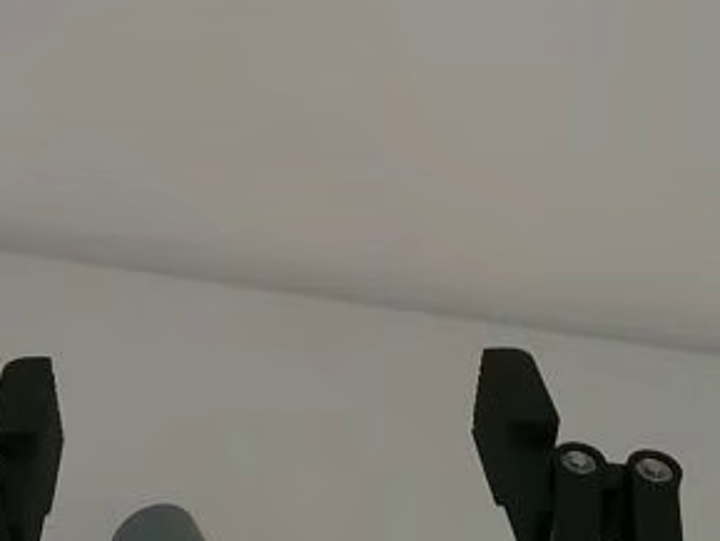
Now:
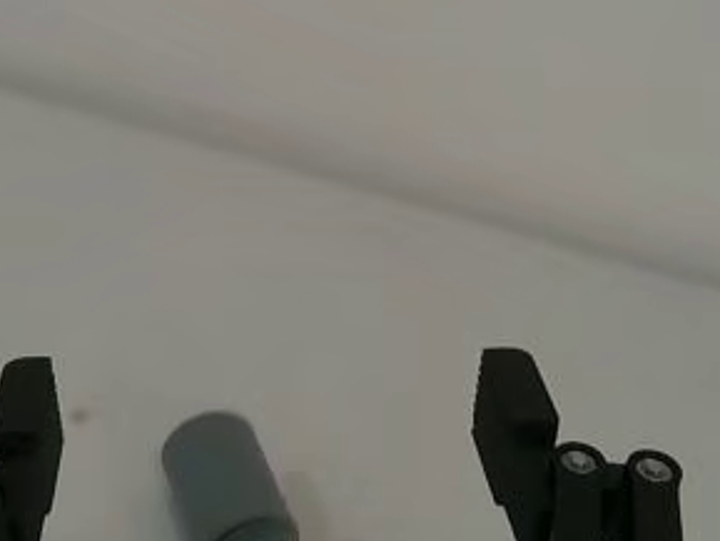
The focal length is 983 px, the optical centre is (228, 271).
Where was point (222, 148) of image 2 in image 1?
[146, 278]
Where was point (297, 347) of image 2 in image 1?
[230, 449]
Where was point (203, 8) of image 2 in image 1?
[113, 153]
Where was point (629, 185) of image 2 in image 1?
[517, 266]
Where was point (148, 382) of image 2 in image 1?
[93, 498]
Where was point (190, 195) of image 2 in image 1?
[119, 324]
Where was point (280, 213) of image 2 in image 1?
[205, 330]
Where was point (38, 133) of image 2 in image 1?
out of view
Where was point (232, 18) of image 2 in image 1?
[141, 159]
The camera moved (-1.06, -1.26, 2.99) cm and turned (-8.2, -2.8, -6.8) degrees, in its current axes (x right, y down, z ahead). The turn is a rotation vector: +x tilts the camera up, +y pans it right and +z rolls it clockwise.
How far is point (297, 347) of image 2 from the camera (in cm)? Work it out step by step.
Same point in image 1: (230, 449)
Lens distortion: small
Without the rotation = (230, 449) rotated by (8.2, 2.8, 6.8) degrees = (265, 309)
Parallax in y = 309 - 347 = -38 px
Pixels from centre = 309 - 271 = 38 px
Depth = (focal length * move down - pixels from centre * move ahead) / parallax = (983 * (-1.26) - 38 * 2.99) / (-38) = (-1238.58 - 113.62) / (-38) = -1352.2 / (-38) = 35.6 cm
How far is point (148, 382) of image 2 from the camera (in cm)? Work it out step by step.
Same point in image 1: (93, 498)
Lens distortion: small
Without the rotation = (93, 498) rotated by (8.2, 2.8, 6.8) degrees = (127, 339)
Parallax in y = 339 - 382 = -43 px
Pixels from centre = 339 - 271 = 68 px
Depth = (focal length * move down - pixels from centre * move ahead) / parallax = (983 * (-1.26) - 68 * 2.99) / (-43) = (-1238.58 - 203.32) / (-43) = -1441.9 / (-43) = 33.5 cm
